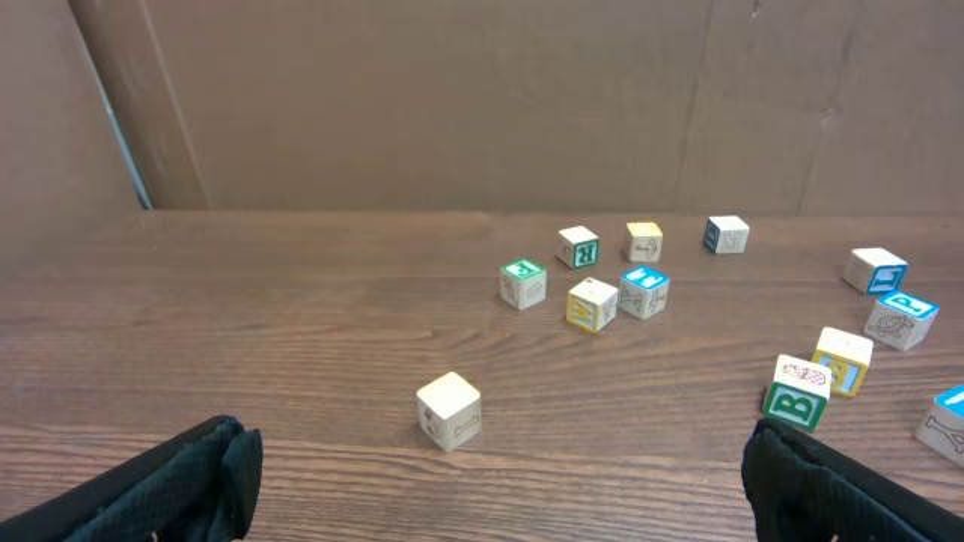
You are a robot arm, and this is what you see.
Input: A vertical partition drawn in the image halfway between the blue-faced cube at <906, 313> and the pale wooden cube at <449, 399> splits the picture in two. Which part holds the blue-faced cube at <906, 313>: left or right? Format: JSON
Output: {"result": "right"}
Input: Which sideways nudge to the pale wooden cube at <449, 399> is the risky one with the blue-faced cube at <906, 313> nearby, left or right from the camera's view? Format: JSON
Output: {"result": "right"}
